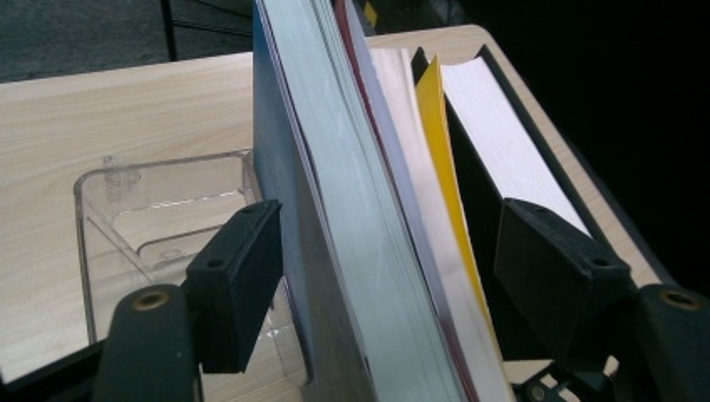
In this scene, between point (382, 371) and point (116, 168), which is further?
point (116, 168)

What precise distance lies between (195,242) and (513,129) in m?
0.258

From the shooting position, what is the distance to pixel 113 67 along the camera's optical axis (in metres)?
1.045

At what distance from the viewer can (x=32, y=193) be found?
0.934ft

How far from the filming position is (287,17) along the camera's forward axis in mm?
110

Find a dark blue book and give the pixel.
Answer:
[287,220]

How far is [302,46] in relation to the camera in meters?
0.106

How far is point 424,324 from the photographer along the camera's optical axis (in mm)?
84

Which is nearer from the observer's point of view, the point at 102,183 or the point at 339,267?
the point at 339,267

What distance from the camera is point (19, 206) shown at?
278mm

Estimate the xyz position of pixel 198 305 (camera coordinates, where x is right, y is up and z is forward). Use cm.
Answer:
(-3.0, -2.0, 7.0)

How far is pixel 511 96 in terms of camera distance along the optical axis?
17.9 centimetres

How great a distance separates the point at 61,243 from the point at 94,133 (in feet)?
0.331

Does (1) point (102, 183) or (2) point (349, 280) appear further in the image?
(1) point (102, 183)

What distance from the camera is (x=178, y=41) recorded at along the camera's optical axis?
1.144 metres

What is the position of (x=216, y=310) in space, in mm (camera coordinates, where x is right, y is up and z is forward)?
(-27, -21, 70)

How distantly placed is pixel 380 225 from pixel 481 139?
0.307 ft

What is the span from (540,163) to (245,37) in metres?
1.277
